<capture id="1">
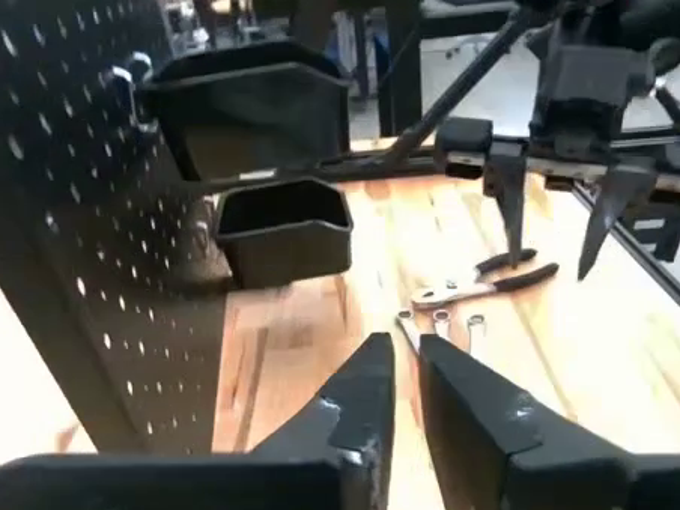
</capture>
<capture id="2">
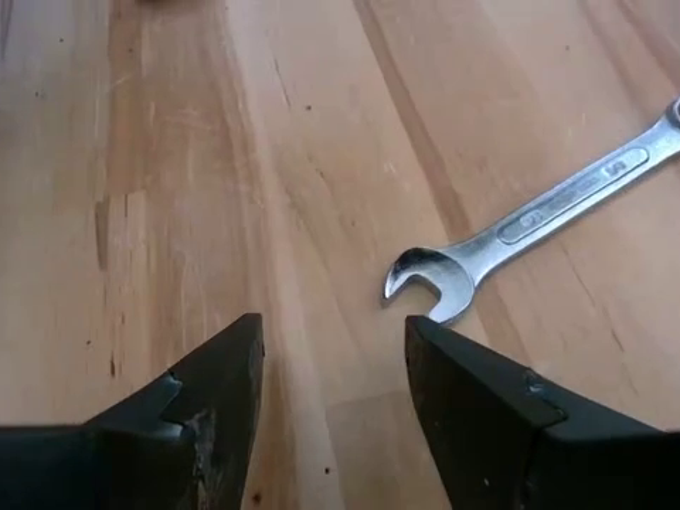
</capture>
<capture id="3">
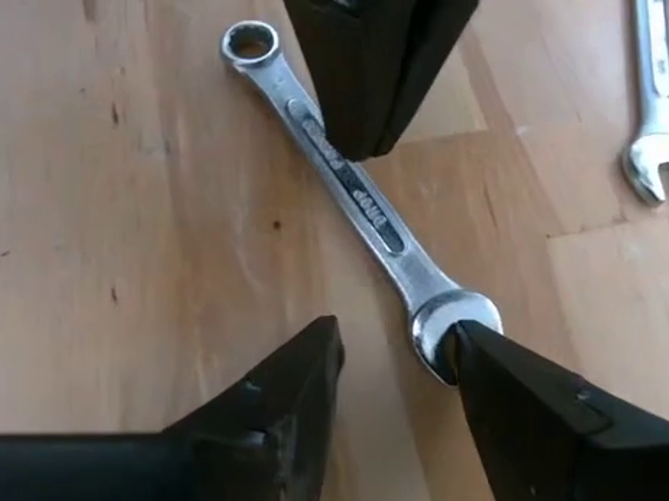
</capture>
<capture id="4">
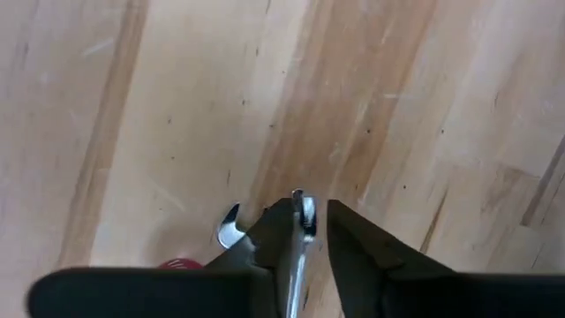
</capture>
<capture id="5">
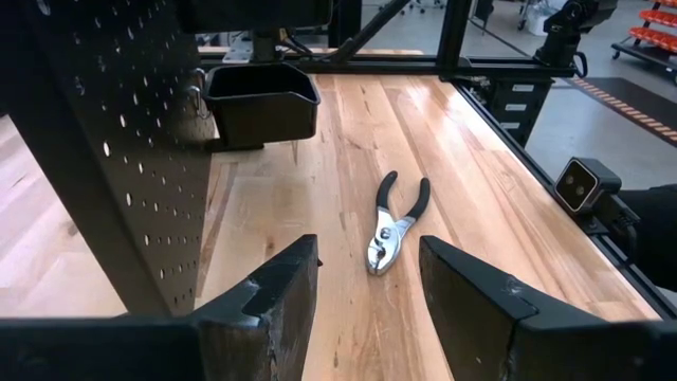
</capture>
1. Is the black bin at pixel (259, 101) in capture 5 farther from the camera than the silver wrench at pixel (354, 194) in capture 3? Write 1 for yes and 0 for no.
1
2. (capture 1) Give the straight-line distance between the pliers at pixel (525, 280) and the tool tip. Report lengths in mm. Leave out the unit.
362
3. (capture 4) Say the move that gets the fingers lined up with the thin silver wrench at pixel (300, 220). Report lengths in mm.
4 left, then 6 down
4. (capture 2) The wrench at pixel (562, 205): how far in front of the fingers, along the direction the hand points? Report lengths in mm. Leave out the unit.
24
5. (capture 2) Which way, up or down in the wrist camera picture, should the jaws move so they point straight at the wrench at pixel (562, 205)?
up
